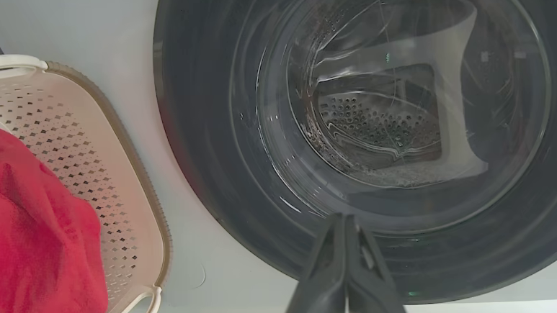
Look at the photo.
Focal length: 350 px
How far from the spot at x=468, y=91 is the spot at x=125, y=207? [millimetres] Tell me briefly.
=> Between the spot at x=125, y=207 and the spot at x=468, y=91, the distance is 420 mm.
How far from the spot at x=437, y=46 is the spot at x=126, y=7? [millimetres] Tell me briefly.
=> Between the spot at x=126, y=7 and the spot at x=437, y=46, the distance is 303 mm.
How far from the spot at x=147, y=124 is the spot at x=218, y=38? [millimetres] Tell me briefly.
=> Between the spot at x=218, y=38 and the spot at x=147, y=124, the distance is 144 mm.
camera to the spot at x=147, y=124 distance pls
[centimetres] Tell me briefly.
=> The spot at x=147, y=124 appears at a camera distance of 42.0 cm.
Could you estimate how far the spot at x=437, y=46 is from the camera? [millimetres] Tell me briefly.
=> In this image, the depth of the spot at x=437, y=46 is roughly 340 mm.
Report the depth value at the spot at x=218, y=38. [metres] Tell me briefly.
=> The camera is separated from the spot at x=218, y=38 by 0.333 m.
